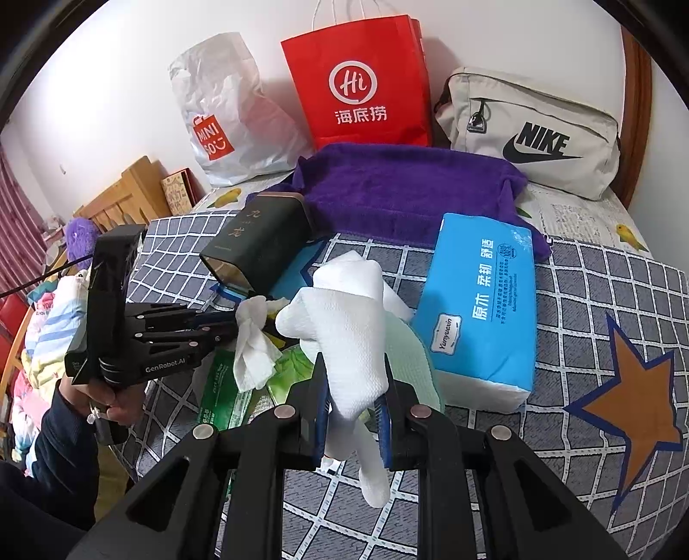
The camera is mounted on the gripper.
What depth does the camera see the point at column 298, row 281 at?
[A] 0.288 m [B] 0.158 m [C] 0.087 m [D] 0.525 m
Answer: [A]
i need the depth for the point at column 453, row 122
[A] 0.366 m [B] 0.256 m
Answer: [A]
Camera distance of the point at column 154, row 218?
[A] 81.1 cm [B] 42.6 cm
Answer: [A]
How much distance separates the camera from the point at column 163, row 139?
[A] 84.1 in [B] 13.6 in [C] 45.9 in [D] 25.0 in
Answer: [D]
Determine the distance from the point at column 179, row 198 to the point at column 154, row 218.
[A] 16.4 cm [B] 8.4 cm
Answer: [A]
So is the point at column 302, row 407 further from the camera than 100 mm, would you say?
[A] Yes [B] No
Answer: [B]
